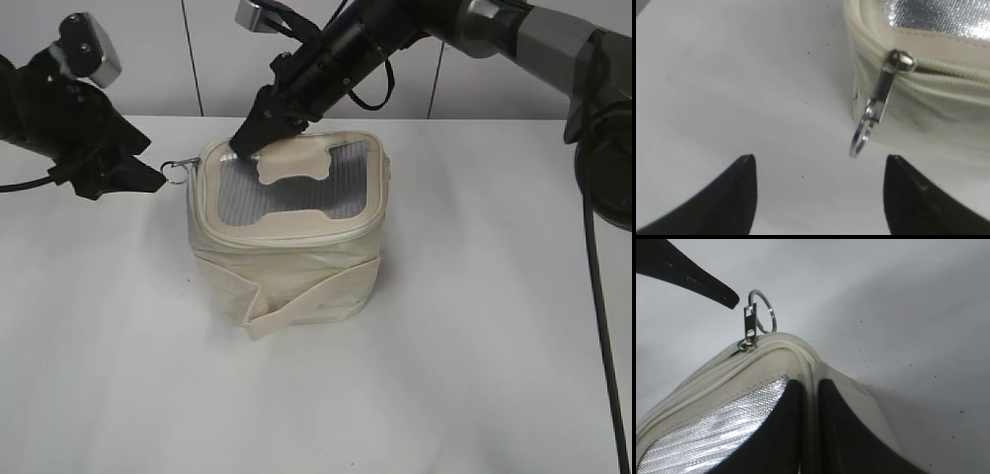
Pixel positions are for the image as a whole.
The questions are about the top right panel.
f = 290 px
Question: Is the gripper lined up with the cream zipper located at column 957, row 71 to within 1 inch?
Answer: Nope.

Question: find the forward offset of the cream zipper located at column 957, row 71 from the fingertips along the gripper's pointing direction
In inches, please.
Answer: Approximately 0.5 inches.

